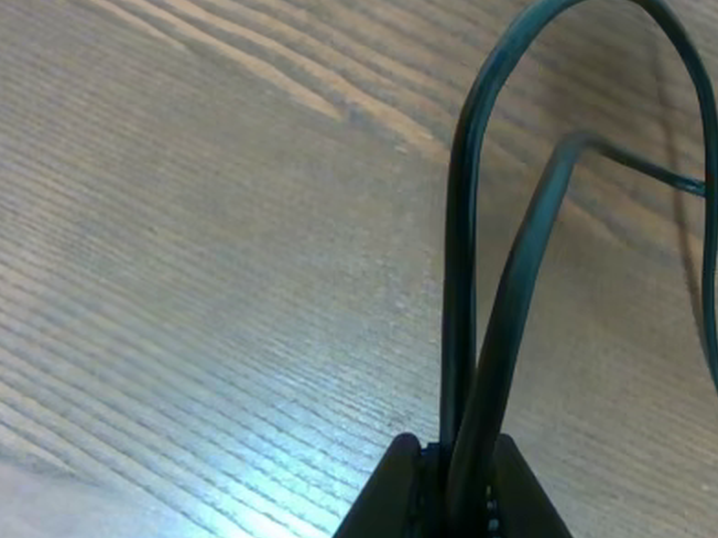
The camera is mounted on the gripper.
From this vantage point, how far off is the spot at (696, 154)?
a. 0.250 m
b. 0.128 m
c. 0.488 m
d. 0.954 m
a. 0.250 m
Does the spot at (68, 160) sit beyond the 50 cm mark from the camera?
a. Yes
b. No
b. No
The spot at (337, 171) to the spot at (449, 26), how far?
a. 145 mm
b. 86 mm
b. 86 mm
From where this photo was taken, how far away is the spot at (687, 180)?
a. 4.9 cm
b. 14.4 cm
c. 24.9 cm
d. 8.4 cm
c. 24.9 cm
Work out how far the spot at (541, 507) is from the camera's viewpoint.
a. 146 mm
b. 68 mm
b. 68 mm
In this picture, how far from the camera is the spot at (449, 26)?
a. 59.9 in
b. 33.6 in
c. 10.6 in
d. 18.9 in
c. 10.6 in
